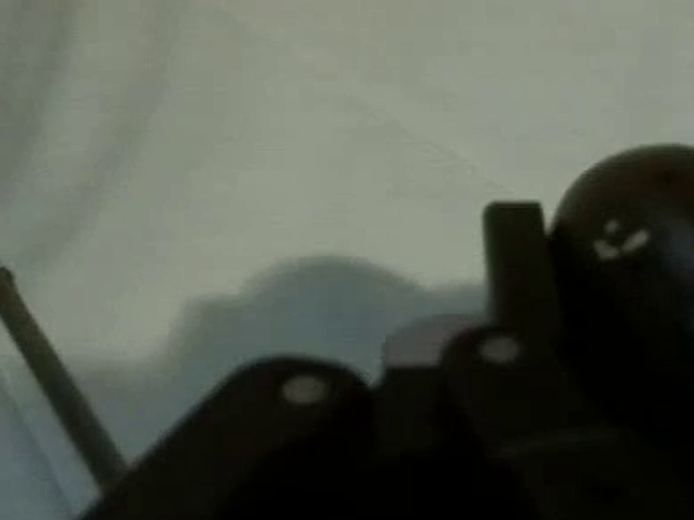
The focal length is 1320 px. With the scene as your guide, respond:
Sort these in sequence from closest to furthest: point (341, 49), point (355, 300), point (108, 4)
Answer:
point (355, 300) → point (341, 49) → point (108, 4)

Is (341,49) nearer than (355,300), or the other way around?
(355,300)

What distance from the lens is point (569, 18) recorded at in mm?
403

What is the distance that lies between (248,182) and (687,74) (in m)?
0.12

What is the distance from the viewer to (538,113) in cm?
35.2

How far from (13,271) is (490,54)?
5.96 inches

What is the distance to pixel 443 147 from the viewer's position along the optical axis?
1.140 feet

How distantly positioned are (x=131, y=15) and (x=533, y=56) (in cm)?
16.6

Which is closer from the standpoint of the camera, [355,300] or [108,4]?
[355,300]

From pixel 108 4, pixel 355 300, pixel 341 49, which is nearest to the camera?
pixel 355 300

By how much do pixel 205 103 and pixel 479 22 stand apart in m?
0.09

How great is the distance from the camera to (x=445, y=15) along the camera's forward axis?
0.42 m

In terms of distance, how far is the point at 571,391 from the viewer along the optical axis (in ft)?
0.39

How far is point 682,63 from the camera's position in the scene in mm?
362

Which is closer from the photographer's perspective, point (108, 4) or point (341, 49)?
point (341, 49)

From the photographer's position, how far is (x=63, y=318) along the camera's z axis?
315 millimetres

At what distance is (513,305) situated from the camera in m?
0.14

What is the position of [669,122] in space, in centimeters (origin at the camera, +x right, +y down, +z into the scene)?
(8.4, -3.5, 33.4)

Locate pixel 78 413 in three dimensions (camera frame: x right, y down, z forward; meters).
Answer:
(-0.055, 0.031, 0.283)

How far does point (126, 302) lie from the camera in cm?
31.6

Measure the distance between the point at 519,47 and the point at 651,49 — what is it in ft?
0.14

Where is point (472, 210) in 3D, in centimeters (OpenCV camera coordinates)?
(3.1, -1.2, 31.7)
